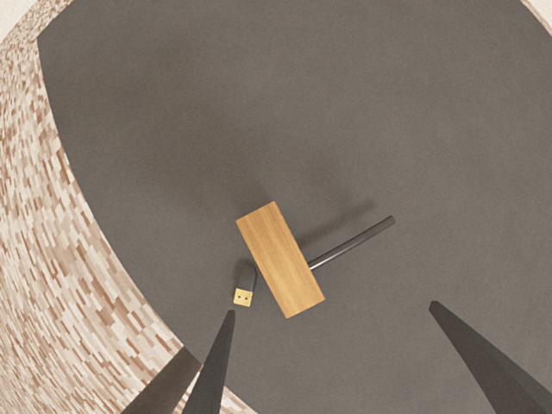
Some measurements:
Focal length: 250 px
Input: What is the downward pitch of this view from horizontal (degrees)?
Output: 84°
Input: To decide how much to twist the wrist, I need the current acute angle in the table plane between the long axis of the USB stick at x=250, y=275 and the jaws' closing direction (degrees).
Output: 80°
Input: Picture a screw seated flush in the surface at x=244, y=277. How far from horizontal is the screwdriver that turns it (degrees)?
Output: 88°
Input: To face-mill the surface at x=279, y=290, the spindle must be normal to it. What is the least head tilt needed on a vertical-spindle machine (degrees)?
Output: 0°
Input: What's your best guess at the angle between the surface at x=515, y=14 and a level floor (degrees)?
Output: 0°
